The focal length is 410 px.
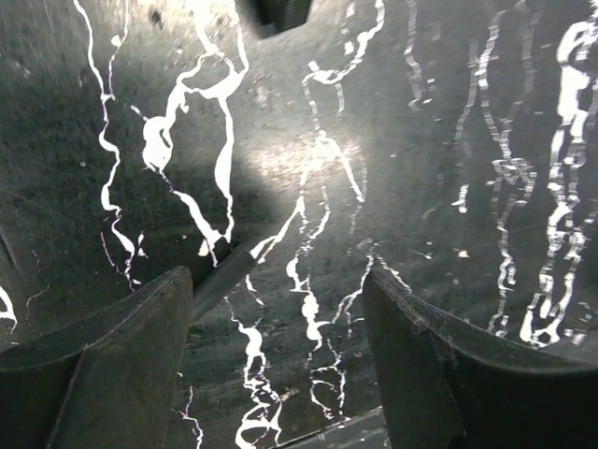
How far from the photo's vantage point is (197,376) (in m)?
0.20

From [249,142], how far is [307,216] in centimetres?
4.5

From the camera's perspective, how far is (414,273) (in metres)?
0.23

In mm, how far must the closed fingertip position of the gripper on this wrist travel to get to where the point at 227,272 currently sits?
42

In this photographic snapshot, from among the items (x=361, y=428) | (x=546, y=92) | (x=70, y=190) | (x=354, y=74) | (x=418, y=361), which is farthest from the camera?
(x=361, y=428)

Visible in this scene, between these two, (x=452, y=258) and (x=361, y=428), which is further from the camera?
(x=361, y=428)

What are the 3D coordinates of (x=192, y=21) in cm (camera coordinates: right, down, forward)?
(-3.9, -7.4, 14.6)

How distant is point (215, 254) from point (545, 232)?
20.7 centimetres

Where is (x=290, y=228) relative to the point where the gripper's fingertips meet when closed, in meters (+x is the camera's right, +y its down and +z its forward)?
(0.005, -0.017, 0.041)

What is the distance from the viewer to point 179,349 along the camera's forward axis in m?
0.13

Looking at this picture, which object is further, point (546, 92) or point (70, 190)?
point (546, 92)

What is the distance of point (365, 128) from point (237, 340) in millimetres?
120

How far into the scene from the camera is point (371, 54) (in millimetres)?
176

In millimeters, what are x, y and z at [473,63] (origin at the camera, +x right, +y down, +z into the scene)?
(83, -77, 196)

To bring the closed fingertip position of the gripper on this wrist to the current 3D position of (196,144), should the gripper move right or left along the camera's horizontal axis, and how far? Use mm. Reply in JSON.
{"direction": "left", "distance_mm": 32}

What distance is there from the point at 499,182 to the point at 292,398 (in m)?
0.17

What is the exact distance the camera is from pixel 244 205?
0.18 m

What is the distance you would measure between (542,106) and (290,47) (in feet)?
0.48

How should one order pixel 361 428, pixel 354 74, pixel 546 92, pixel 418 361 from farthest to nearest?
1. pixel 361 428
2. pixel 546 92
3. pixel 354 74
4. pixel 418 361

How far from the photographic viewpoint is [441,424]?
78 mm

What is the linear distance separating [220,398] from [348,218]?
4.53 inches

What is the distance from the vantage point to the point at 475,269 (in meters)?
0.25

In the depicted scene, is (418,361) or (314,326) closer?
(418,361)

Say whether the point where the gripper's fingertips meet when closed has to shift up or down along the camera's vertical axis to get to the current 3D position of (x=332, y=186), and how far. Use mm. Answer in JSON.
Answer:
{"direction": "up", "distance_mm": 37}

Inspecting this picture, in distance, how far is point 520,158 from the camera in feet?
0.75

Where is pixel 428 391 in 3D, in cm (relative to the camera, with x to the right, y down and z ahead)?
(2.7, 3.5, 8.4)

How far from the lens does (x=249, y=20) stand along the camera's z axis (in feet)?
0.50
